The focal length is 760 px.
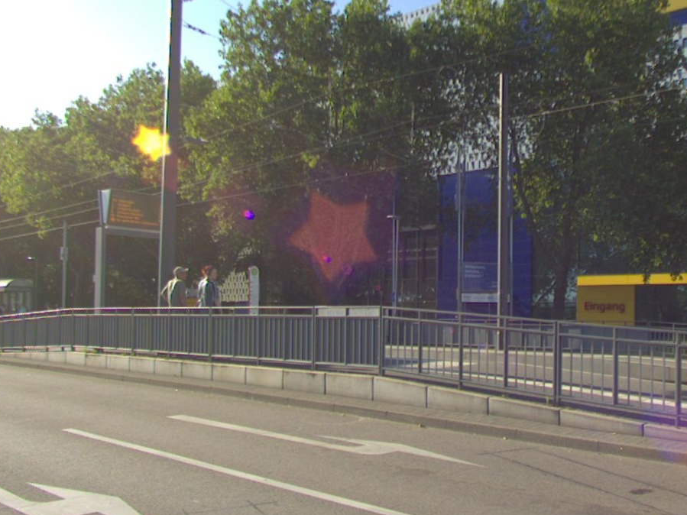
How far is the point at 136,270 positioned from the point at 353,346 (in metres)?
56.6

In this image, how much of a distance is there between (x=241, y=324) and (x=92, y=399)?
2.66 meters

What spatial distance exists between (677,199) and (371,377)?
3009 centimetres

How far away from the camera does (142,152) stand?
169 ft

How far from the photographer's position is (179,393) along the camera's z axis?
13133 mm

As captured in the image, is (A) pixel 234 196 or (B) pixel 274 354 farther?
(A) pixel 234 196

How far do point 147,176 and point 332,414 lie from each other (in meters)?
43.7

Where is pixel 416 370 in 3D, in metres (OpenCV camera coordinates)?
(1.16, 1.76, 11.97)

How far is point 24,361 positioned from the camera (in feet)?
63.9

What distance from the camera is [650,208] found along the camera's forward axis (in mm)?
36005

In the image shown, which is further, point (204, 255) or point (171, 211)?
point (204, 255)

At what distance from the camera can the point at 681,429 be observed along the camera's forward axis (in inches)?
291

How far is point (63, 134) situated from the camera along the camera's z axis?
75836 mm

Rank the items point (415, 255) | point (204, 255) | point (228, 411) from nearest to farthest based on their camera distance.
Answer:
point (228, 411)
point (204, 255)
point (415, 255)

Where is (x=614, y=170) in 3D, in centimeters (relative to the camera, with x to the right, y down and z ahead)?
(1296, -406, 3580)

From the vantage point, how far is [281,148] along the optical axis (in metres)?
42.4

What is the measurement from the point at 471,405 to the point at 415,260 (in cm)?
6777

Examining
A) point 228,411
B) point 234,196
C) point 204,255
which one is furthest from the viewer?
point 204,255

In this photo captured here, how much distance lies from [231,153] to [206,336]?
31.4 metres

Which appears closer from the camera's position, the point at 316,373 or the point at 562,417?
the point at 562,417

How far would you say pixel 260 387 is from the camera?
12245 mm

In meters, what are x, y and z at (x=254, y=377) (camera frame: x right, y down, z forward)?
(-1.42, 1.89, 12.42)

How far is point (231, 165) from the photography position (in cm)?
4396
